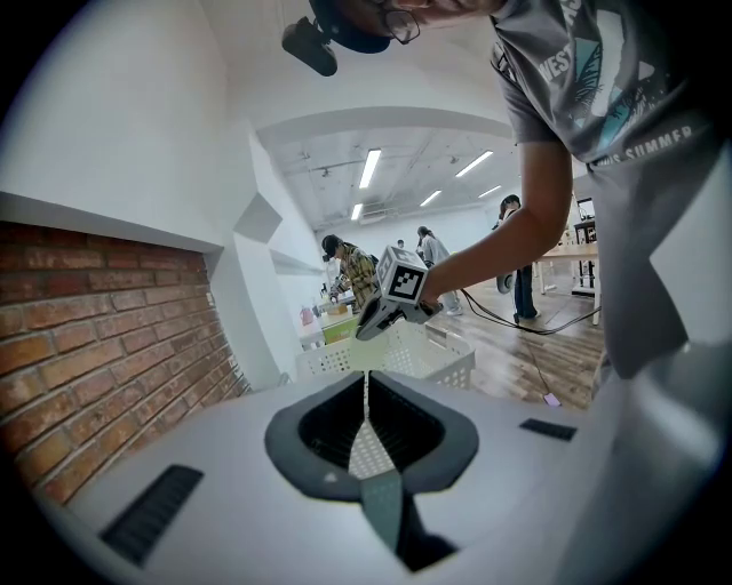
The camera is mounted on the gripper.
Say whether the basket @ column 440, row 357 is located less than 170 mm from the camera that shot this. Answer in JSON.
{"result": false}
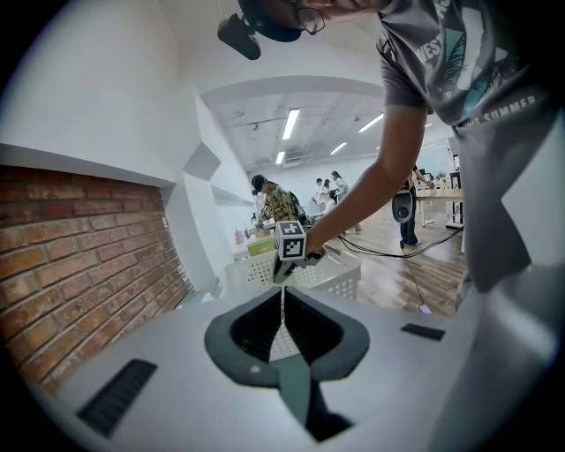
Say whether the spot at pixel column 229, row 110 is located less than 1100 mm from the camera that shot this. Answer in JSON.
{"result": false}
